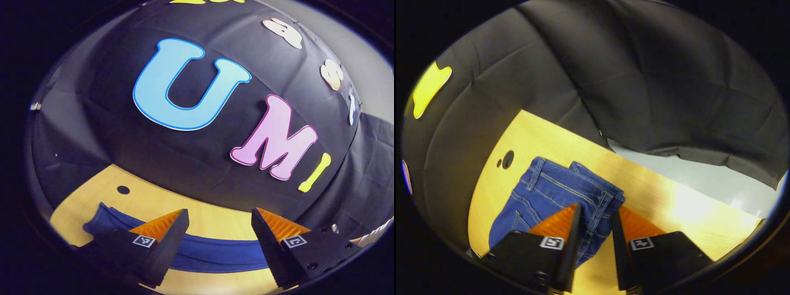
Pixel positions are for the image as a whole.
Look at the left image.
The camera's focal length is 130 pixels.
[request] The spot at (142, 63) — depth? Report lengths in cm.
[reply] 34.0 cm.
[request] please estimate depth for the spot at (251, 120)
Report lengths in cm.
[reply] 39.3 cm.
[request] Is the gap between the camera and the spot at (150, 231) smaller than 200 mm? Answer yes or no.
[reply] Yes.
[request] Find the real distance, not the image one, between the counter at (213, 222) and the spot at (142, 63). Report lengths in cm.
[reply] 73.8 cm.
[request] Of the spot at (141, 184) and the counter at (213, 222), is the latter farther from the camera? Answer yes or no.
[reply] No.
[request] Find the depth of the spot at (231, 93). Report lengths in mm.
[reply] 362 mm.
